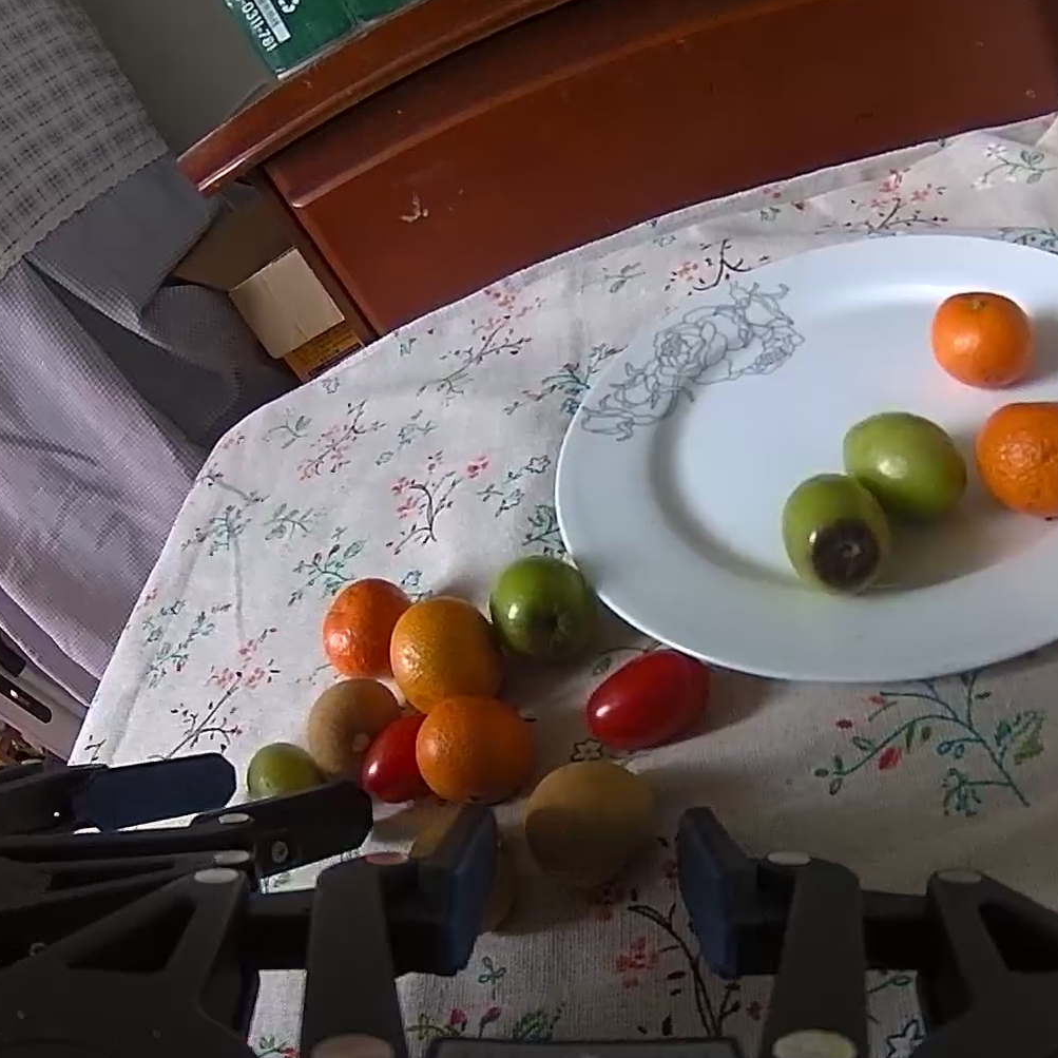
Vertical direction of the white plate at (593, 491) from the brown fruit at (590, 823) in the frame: up
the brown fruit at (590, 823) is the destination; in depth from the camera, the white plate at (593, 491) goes closer
